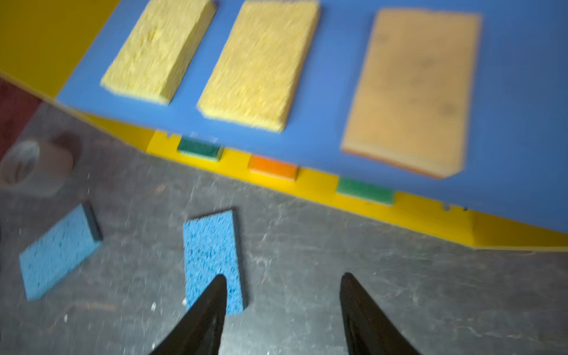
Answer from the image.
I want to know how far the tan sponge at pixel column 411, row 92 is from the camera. roughly 13.3 centimetres
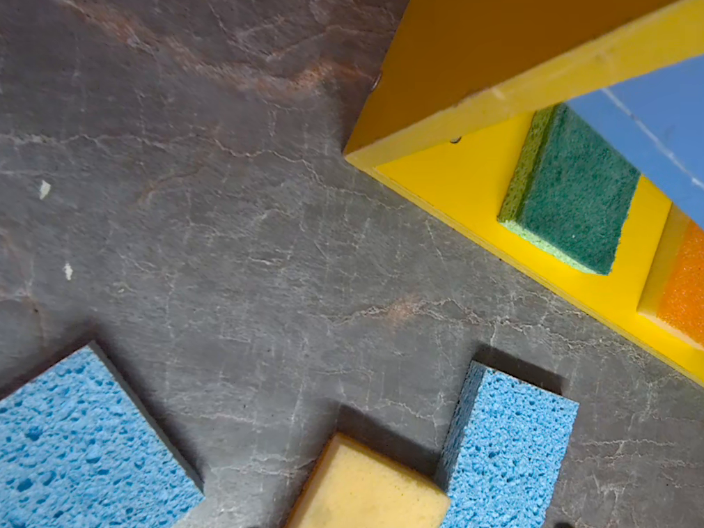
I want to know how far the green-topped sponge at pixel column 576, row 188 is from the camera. roughly 23.8 centimetres
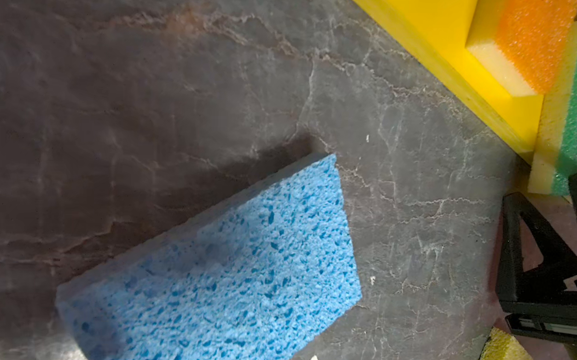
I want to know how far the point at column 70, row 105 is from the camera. roughly 9.3 centimetres
